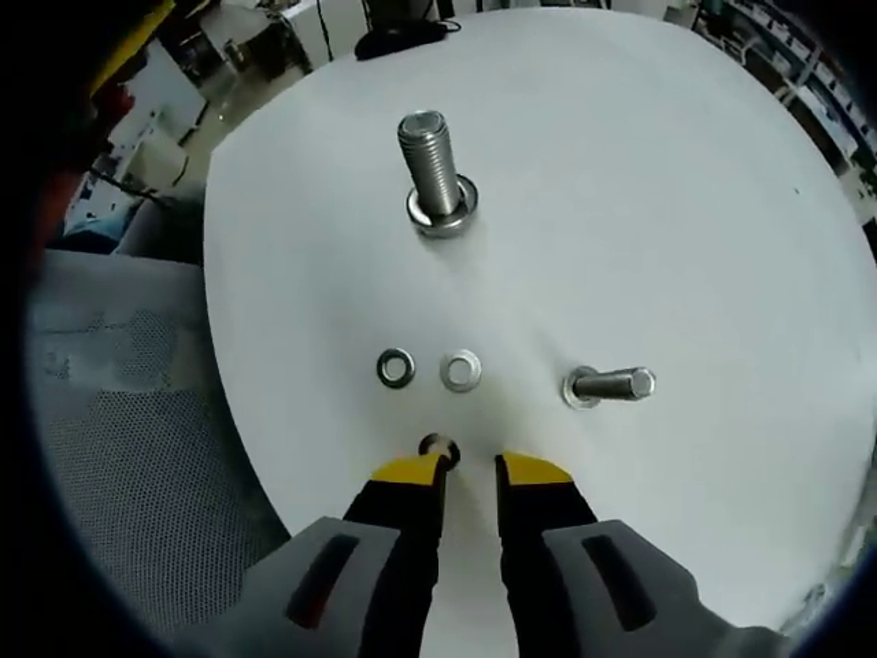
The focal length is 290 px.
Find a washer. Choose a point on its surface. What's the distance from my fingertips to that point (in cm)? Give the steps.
Where the fingertips would meet: at (487, 445), depth: about 12.8 cm
Washer: at (461, 357), depth: about 13.5 cm
Ahead = object depth - fingertip depth = 13.5 - 12.8 = 0.7 cm
Right of the fingertips: about -1.2 cm
Down from the fingertips: about -4.2 cm
Distance = sqrt(ahead^2 + right^2 + down^2) = sqrt(0.7^2 + (-1.2)^2 + (-4.2)^2) = 4.4 cm
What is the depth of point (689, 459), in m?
0.11
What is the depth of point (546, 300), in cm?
13.7
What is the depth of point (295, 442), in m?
0.13
